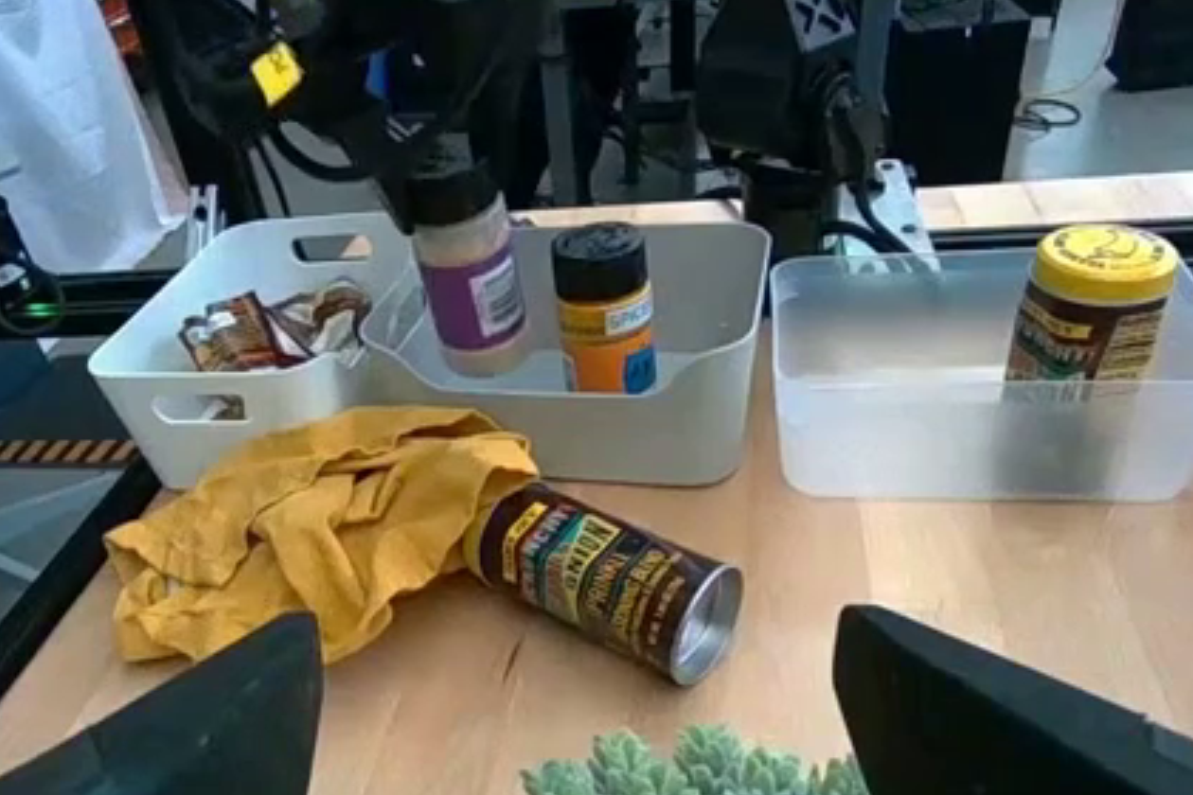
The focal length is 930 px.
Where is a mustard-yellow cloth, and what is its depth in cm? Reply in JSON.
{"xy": [316, 526], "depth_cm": 37.9}
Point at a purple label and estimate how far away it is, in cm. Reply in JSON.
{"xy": [475, 293], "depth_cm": 42.8}
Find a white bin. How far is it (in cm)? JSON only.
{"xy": [904, 424], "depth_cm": 39.9}
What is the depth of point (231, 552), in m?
0.400
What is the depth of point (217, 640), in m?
0.378
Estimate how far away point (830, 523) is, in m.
0.423
